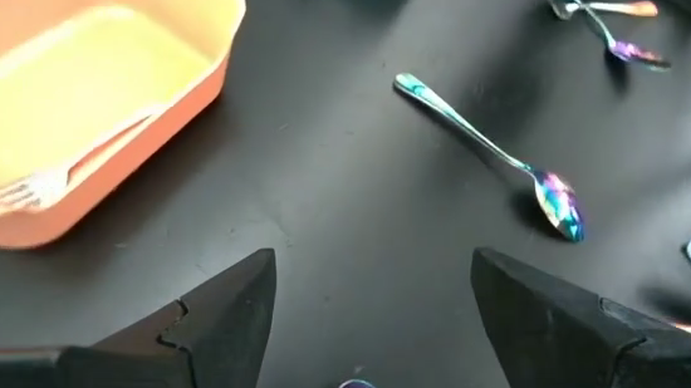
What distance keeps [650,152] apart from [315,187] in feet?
1.106

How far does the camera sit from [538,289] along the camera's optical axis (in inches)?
3.13

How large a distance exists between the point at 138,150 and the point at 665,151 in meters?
0.470

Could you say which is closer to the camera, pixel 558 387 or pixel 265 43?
pixel 558 387

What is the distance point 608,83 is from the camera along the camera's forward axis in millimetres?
428

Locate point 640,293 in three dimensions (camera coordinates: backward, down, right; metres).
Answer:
(-0.322, 0.078, 0.232)

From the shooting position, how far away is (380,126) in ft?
1.078

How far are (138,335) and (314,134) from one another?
0.846 feet

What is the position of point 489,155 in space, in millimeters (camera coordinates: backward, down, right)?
(-345, -33, 121)

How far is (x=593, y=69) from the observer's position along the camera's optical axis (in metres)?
0.432

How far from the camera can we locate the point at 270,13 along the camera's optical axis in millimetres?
351

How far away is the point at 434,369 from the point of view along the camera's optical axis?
0.837ft

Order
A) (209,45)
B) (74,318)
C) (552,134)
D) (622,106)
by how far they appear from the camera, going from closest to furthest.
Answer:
(74,318), (209,45), (552,134), (622,106)

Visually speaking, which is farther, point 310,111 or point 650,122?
point 650,122

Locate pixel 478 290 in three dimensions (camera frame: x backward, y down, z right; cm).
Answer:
(-10.4, 2.5, 3.4)

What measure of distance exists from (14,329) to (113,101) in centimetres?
15.2

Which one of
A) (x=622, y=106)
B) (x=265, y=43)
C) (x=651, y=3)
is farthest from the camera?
(x=651, y=3)

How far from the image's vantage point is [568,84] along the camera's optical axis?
16.14 inches

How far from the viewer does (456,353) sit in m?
0.263

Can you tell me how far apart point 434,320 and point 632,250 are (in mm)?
196

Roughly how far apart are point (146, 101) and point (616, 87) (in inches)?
17.75

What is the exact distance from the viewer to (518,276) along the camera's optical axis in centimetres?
8.6

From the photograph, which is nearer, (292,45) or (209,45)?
(209,45)
